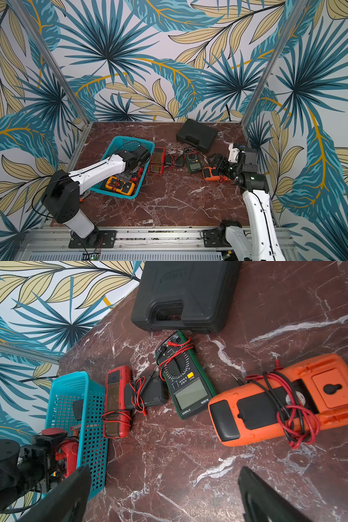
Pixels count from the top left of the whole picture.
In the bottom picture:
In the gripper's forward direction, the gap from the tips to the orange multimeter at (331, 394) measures 9.8 centimetres.
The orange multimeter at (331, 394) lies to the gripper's right.
